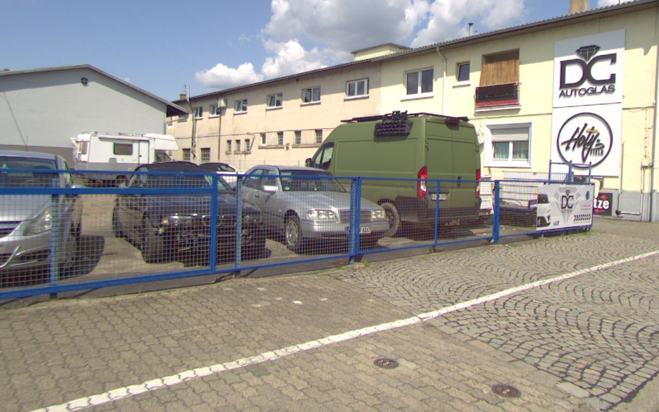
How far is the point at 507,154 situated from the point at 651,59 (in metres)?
6.36

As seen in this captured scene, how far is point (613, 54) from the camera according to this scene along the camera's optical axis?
56.3 ft

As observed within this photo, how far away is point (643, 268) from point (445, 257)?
3.06 m

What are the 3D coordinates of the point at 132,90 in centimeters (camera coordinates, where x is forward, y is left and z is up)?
(3273, 1330, 747)

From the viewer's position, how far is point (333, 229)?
702 centimetres

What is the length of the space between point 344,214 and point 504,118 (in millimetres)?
15028

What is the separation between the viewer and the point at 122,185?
504 cm

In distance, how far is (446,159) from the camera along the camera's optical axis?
33.1ft

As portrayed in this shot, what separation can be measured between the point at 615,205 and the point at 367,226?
1311 cm

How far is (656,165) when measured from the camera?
16.4m

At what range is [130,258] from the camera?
7086 mm

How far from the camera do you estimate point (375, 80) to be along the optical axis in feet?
86.2

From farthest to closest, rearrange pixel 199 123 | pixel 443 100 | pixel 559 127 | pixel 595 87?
pixel 199 123
pixel 443 100
pixel 559 127
pixel 595 87

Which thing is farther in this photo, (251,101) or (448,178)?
(251,101)

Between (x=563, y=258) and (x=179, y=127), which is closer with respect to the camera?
(x=563, y=258)

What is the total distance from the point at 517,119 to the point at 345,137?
11.5m

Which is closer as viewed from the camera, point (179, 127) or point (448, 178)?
point (448, 178)

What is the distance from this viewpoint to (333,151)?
11.8 m

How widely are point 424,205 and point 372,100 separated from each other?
17.8m

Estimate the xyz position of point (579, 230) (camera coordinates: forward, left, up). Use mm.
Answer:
(12875, -6573, -610)

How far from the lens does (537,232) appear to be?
468 inches

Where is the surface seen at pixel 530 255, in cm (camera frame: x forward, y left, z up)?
(870, -355, -83)

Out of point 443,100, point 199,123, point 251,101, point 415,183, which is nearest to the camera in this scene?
point 415,183
